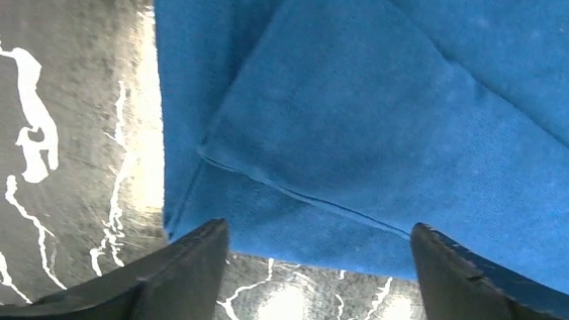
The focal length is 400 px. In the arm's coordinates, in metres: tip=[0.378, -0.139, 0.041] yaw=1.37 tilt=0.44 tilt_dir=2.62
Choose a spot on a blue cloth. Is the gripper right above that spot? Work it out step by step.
Blue cloth: pixel (354, 132)
Spot straight below the gripper: (314, 210)
Offset right in the image ≈ 0.014 m
Offset up in the image ≈ 0.036 m
Image right, in the arm's axes = (cos(yaw), sin(yaw)) = (cos(1.37), sin(1.37)) = (0.199, 0.980)
Image up, in the arm's axes = (-sin(yaw), cos(yaw)) = (-0.980, 0.199)
Move = offset right × image right + offset up × image up = 0.014 × (0.199, 0.980) + 0.036 × (-0.980, 0.199) = (-0.032, 0.021) m
Target = tip + move = (0.378, -0.139) + (-0.032, 0.021) = (0.346, -0.118) m
Length of the move = √((-0.032)² + 0.021²) = 0.038 m
Lined up (within 0.02 m)? 0.038 ≥ 0.02, so no
